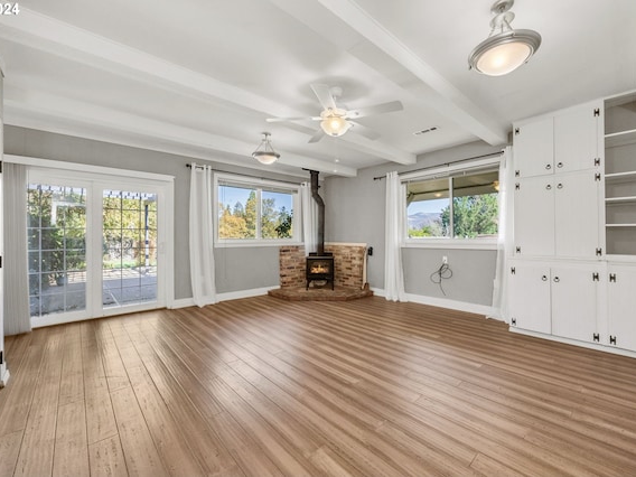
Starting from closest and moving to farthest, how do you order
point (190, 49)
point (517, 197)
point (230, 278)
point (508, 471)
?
point (508, 471) < point (190, 49) < point (517, 197) < point (230, 278)

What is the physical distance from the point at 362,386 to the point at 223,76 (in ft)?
9.80

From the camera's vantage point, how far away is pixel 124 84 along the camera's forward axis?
9.76 ft

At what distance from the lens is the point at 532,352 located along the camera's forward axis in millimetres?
2916

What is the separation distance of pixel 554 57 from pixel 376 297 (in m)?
4.41

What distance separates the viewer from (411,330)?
3.63 metres

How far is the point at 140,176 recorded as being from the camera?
461cm

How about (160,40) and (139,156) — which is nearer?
(160,40)

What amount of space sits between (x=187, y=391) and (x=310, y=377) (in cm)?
95

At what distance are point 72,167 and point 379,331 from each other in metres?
4.64

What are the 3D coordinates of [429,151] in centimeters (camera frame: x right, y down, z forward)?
(196, -151, 502)

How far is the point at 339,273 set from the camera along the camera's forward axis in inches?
257

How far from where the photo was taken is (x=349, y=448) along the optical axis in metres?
1.61

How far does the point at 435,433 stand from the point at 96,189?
200 inches

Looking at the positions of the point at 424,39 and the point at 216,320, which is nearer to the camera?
the point at 424,39

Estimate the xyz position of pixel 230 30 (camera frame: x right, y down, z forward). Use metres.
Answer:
(-0.64, -1.52, 2.15)

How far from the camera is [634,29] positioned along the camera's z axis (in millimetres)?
2018

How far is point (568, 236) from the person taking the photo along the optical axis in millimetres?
3162

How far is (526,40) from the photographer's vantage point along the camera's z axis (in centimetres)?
167

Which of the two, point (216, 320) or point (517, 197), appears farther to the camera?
point (216, 320)

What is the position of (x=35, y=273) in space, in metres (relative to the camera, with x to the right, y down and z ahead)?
(-3.66, 0.46, 3.90)

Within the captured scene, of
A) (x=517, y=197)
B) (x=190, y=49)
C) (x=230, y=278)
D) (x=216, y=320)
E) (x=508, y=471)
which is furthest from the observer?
(x=230, y=278)

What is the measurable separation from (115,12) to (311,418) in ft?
9.86
